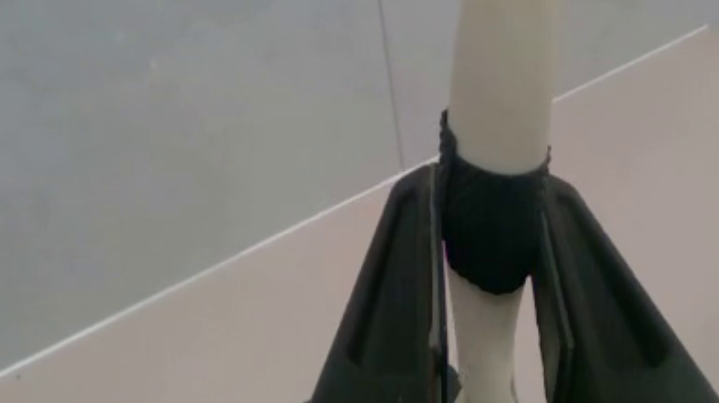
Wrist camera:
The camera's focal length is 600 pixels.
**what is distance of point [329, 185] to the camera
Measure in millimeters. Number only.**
571

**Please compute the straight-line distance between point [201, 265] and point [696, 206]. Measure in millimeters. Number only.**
437

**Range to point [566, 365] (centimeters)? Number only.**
7.6

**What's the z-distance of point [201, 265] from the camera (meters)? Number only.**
0.539

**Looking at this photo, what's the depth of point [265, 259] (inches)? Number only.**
21.4

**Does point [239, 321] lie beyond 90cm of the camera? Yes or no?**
No.

